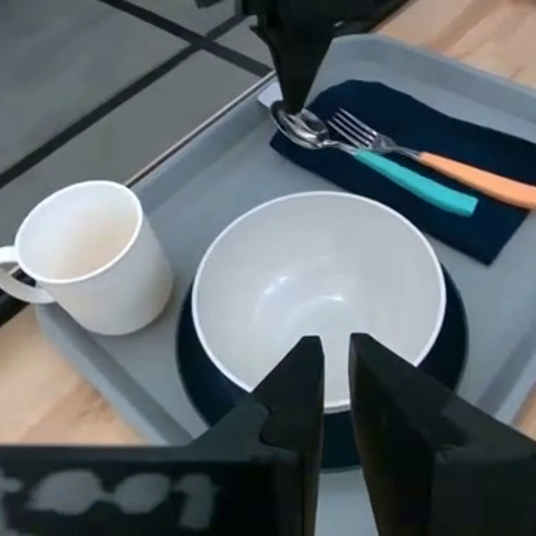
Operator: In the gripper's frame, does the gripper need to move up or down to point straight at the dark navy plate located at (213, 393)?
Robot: down
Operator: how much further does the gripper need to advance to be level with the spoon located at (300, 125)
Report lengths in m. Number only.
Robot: 0.384
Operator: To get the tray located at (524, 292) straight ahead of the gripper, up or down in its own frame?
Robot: down
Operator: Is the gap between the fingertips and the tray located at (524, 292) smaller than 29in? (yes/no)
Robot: Yes.
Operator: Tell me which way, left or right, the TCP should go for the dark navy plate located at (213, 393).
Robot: left
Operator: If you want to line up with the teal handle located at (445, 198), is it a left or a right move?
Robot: right
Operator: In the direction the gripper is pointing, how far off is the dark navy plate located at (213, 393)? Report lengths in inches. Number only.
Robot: 6.8
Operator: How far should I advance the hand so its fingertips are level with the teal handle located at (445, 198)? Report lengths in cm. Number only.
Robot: 30.2
